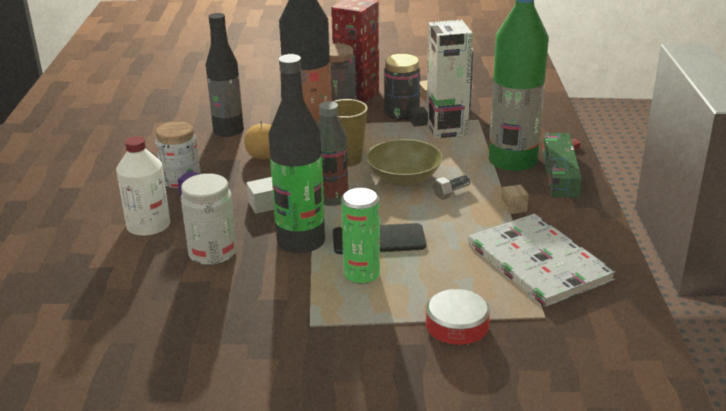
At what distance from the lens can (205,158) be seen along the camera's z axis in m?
1.661

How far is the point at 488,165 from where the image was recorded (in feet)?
5.292

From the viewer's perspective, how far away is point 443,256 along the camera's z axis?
136.8 cm

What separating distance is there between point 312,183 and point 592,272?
16.69 inches

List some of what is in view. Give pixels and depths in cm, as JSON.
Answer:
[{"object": "book", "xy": [541, 259], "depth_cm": 132.9}, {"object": "cube", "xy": [514, 199], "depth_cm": 145.7}]

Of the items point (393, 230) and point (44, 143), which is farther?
point (44, 143)

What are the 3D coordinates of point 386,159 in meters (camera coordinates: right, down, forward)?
(0.042, -0.081, 1.607)

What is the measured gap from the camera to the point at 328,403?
3.616 ft

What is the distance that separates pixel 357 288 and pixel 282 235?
0.158m

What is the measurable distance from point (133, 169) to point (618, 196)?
87.52 inches

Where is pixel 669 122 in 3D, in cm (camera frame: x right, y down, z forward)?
(93.7, -25.2, 276.0)

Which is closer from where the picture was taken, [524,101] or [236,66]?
[524,101]

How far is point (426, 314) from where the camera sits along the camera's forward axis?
47.31 inches

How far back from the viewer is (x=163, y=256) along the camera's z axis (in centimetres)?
138.6

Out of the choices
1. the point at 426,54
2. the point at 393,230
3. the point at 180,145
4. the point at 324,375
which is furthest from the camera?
the point at 426,54

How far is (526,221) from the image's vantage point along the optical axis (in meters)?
1.422

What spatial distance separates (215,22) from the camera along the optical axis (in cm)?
163.6

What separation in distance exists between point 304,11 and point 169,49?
68.4 centimetres
